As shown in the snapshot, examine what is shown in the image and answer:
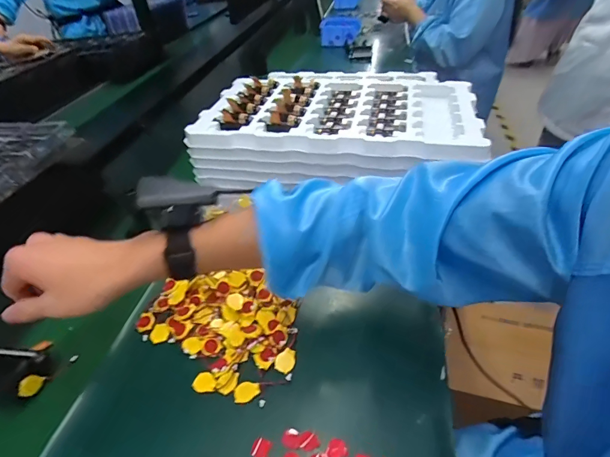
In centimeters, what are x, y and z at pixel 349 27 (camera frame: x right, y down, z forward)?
(14.6, -66.9, 122.0)

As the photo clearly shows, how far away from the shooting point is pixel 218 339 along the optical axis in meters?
0.407

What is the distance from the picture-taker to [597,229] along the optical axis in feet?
0.726

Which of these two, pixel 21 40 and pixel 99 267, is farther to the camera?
pixel 21 40

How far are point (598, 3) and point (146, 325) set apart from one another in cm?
99.1

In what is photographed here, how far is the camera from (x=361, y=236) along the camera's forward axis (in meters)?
0.342

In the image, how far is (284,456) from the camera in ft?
1.056

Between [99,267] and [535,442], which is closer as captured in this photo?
[99,267]

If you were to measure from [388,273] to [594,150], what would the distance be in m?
0.171

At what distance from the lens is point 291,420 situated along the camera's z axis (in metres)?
0.343

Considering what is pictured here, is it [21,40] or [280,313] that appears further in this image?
[21,40]

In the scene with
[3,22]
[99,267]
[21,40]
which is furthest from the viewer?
[3,22]

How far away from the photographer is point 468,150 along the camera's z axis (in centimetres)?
45.6

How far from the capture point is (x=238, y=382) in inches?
14.61

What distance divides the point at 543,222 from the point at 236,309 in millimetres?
318

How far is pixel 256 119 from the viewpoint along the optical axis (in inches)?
22.36

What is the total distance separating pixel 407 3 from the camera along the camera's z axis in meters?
1.062

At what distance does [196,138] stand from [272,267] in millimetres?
295

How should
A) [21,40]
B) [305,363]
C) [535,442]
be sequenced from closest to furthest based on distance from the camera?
[305,363], [535,442], [21,40]

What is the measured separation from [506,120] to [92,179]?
2.269 metres

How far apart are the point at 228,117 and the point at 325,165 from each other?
0.180 metres

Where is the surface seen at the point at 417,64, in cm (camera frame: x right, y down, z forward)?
(37.8, -55.2, 123.4)

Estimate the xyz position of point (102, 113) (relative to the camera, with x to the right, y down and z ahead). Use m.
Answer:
(-0.634, -0.361, 1.153)
